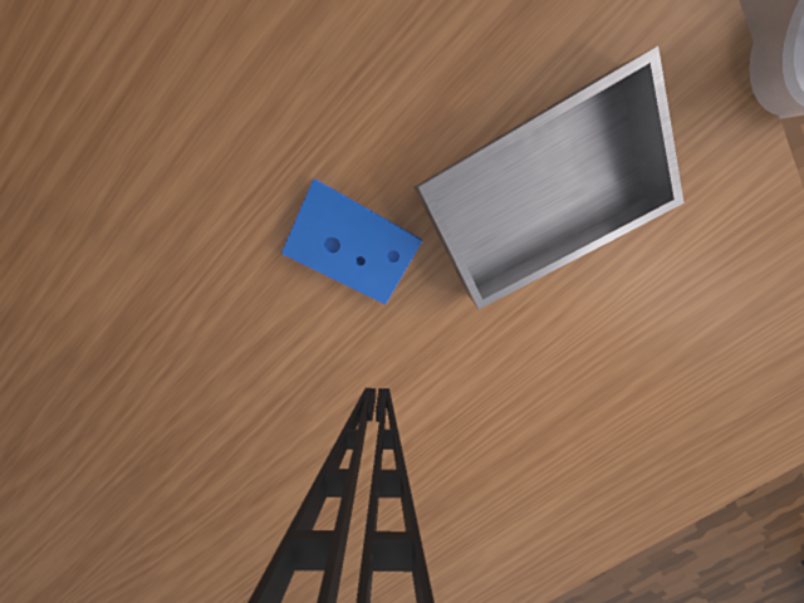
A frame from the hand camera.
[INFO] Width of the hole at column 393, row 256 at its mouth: 0.9 cm
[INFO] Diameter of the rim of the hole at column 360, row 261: 0.7 cm
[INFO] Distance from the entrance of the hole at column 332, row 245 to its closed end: 0.4 cm
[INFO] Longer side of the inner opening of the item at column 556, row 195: 13.6 cm
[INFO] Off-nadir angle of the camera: 22 deg
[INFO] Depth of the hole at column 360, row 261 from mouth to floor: 0.7 cm
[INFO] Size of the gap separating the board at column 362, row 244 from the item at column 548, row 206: 1.2 cm
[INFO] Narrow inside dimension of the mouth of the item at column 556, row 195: 8.2 cm
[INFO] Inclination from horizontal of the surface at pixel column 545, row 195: 0 deg
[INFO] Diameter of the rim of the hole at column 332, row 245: 1.1 cm
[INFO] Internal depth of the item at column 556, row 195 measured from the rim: 2.3 cm
